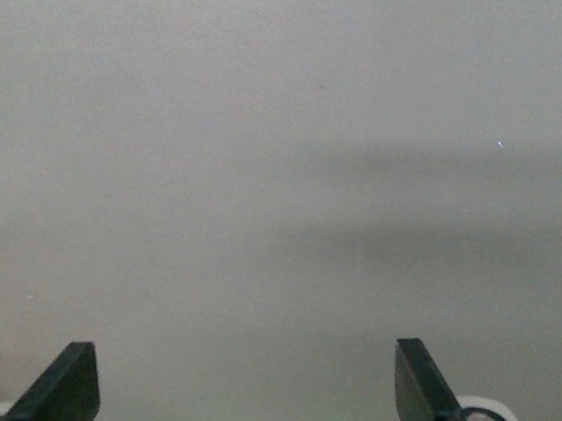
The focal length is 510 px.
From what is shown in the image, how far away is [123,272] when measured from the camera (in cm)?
57.2

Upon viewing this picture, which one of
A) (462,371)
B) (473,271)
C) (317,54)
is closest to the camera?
(317,54)

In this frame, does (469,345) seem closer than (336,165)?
No

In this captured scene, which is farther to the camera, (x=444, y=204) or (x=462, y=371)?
(x=462, y=371)

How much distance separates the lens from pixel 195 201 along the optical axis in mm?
543

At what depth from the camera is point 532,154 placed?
51.6 centimetres

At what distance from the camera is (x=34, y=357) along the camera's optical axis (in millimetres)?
609

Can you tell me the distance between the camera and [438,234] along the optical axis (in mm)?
548

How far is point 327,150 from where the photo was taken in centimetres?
52.1

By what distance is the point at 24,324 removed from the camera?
1.954 ft

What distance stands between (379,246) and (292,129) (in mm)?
159

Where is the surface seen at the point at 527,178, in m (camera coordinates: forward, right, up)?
(0.524, 0.254, 0.034)

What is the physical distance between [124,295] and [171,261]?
7.1 cm

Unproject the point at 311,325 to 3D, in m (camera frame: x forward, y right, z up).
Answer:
(0.589, 0.034, -0.130)

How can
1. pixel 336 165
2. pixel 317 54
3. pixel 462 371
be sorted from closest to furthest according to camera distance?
1. pixel 317 54
2. pixel 336 165
3. pixel 462 371

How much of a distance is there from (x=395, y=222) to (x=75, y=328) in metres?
0.383

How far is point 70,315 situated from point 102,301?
4.2 cm

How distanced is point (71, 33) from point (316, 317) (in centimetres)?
39.6

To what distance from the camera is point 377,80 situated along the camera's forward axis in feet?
1.629

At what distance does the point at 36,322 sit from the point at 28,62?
0.295 m

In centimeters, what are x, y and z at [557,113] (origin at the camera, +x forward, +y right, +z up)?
(50.1, 27.6, 9.7)

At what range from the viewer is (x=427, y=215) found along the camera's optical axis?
21.31 inches

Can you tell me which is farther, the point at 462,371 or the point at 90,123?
the point at 462,371
